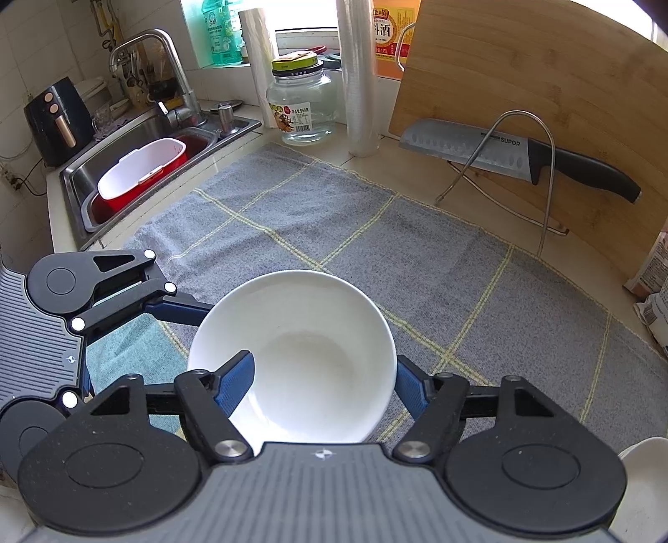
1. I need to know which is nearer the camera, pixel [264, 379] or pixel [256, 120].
Pixel [264, 379]
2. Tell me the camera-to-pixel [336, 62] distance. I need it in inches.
~16.8 inches
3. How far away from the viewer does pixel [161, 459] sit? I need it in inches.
~1.9 inches
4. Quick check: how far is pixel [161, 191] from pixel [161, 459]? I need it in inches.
~20.5 inches
